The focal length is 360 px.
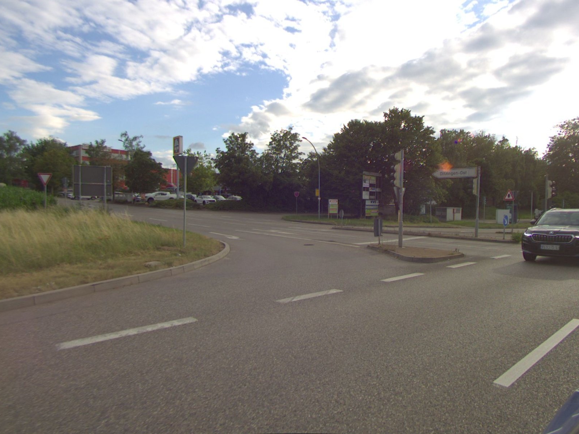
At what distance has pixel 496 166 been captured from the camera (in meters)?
62.3

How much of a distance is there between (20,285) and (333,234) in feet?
56.0

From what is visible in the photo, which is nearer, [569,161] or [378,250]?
[378,250]

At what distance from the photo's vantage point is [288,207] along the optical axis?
186ft

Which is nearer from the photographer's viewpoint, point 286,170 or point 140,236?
point 140,236

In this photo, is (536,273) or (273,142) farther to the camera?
(273,142)

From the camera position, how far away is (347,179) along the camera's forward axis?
38.3m

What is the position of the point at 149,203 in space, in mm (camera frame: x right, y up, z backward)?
(-19025, 1730, -49553)

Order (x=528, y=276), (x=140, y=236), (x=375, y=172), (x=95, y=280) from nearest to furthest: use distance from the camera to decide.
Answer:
(x=95, y=280), (x=528, y=276), (x=140, y=236), (x=375, y=172)

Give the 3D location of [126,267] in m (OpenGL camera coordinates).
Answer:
(-3.79, -1.13, -8.50)

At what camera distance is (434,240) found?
18.1 metres

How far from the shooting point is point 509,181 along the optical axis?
64.5 metres

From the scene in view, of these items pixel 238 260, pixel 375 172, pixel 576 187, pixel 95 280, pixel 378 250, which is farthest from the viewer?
pixel 576 187

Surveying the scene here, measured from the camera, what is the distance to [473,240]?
17.8m

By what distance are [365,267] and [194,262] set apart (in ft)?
15.1

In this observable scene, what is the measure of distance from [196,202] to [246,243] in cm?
3479

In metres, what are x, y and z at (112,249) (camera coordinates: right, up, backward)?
(-5.12, -0.89, -10.54)

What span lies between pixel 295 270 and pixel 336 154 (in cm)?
3262

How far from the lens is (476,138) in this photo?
234 feet

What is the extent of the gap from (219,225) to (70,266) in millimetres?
19277

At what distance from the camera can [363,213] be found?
43.9 metres

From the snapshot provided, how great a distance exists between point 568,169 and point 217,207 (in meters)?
57.6

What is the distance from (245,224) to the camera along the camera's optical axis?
28.7m
